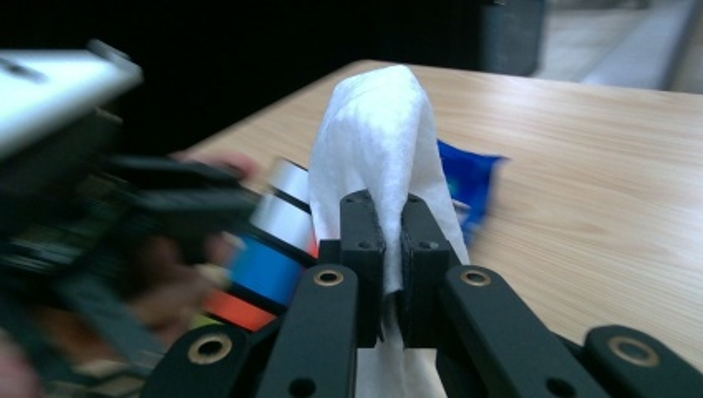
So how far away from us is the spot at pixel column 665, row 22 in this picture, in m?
2.191
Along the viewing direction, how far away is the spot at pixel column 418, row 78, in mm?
555
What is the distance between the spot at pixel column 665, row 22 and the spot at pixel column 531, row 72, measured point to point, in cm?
117.2
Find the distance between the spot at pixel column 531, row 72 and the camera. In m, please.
1.805
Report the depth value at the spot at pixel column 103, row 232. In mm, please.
137
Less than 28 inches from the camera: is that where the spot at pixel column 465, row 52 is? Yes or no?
no
